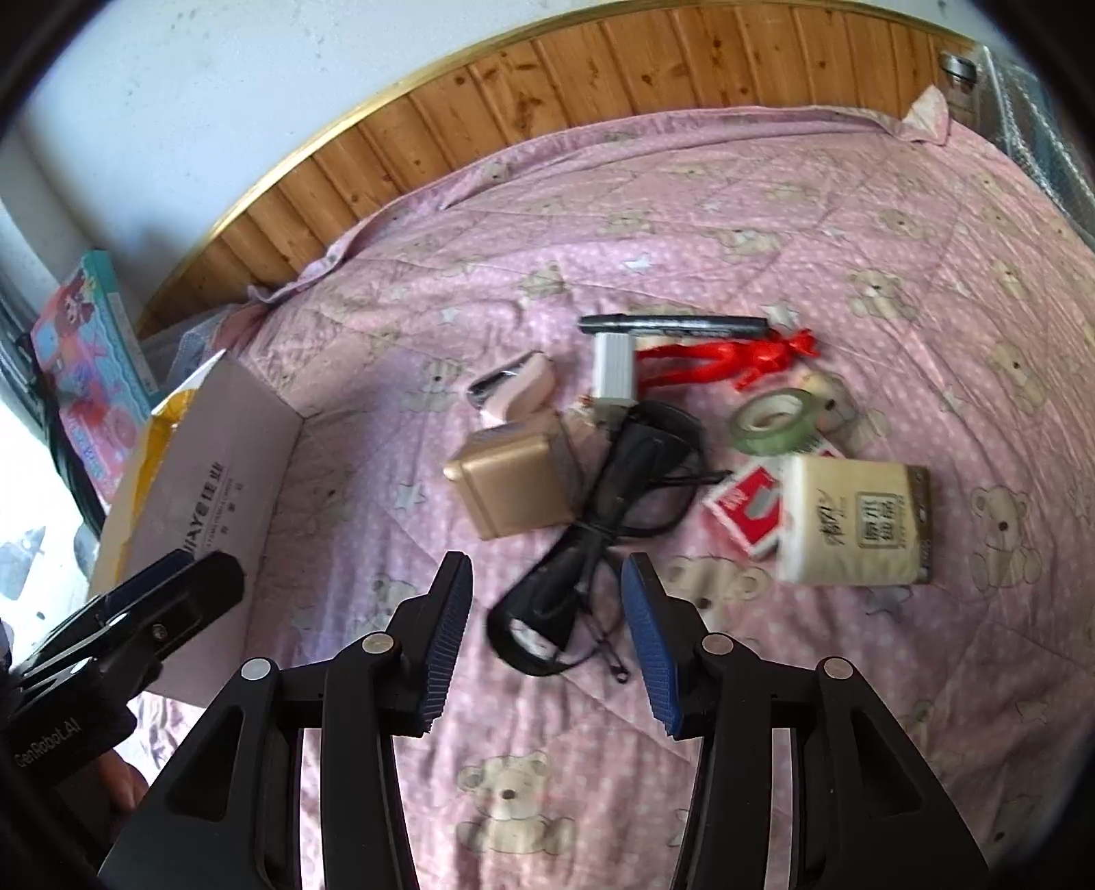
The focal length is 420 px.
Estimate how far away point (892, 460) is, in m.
0.167
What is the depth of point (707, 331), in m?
0.239
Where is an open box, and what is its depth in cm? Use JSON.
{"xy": [211, 493], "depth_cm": 27.2}
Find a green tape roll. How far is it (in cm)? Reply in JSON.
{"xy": [773, 414], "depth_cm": 20.0}
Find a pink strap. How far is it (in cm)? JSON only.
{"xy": [519, 390], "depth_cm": 26.6}
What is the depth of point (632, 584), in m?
0.105
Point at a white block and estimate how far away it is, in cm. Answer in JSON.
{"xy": [614, 365], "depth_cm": 22.5}
